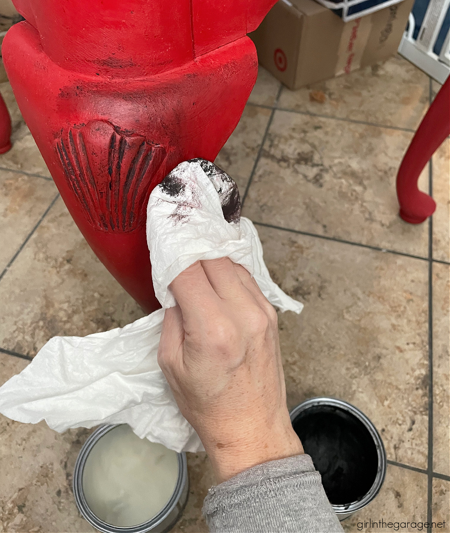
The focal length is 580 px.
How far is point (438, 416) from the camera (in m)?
0.578
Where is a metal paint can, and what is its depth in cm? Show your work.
Pixel: (364, 424)
Edges: (326, 397), (372, 498)
Apparent size = √((372 − 326)² + (498 − 397)²) = 111 px
Real size ≈ 9.9 cm
Depth = focal length × real size / apparent size = 580 × 9.9 / 111 = 51.7 cm
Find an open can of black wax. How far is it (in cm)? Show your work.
Pixel: (342, 451)
Edges: (316, 397), (367, 503)
Apparent size = √((367 − 316)² + (503 − 397)²) = 118 px
Real size ≈ 10.6 cm
Depth = focal length × real size / apparent size = 580 × 10.6 / 118 = 52.1 cm
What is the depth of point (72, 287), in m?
0.656
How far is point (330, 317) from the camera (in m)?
0.637
